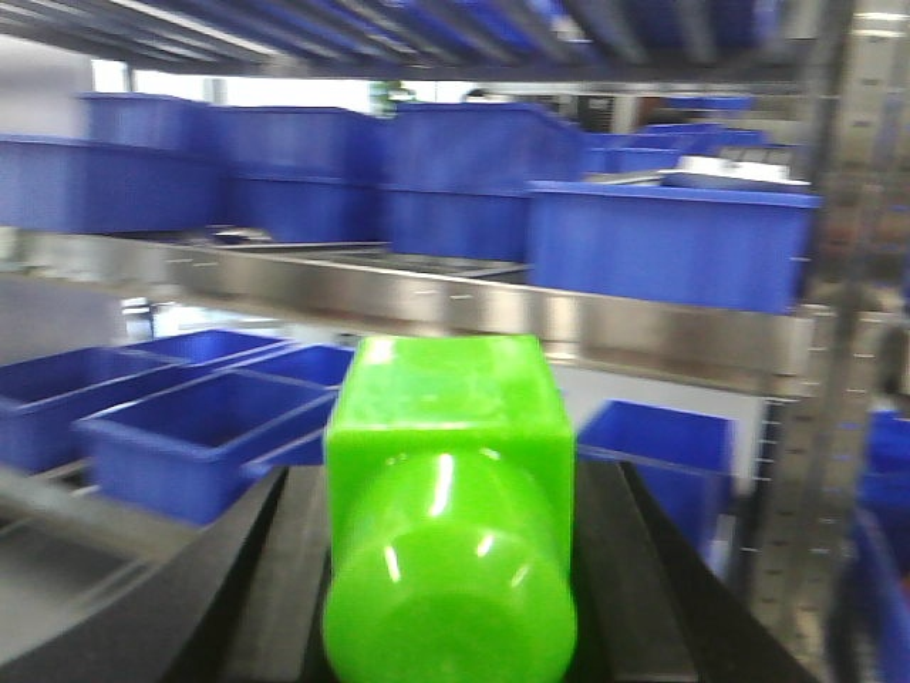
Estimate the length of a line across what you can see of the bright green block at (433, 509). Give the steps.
True span ≈ 3.1 cm
Opposite edges: (329, 509), (573, 509)
Apparent span = 573 − 329 = 244 px
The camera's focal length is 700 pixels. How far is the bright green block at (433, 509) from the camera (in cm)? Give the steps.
Distance from the camera = focal length × true span / apparent span = 700 × 3.1 / 244 = 8.9 cm
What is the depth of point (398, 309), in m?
0.991
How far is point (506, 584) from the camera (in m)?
0.077
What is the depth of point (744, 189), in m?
1.072
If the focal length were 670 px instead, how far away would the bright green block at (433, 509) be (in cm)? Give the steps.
Distance from the camera = focal length × true span / apparent span = 670 × 3.1 / 244 = 8.5 cm
